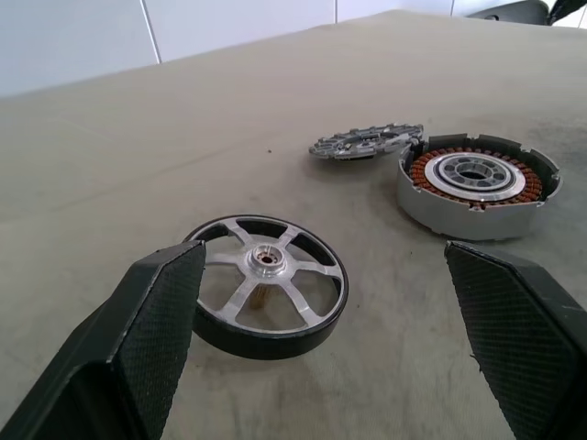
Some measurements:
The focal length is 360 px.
depth from camera for the spot at pixel (190, 58)
(in millimetres) Leave out the unit. -> 607
I'd like the distance from the camera to the spot at pixel (432, 399). (in millimetres) Leave out the unit. -> 142
Of the spot at pixel (174, 373) and the spot at pixel (34, 312), which one is farther from the camera? -> spot at pixel (34, 312)
Estimate depth: the spot at pixel (379, 164). (in millimetres) Leave out the unit. -> 282
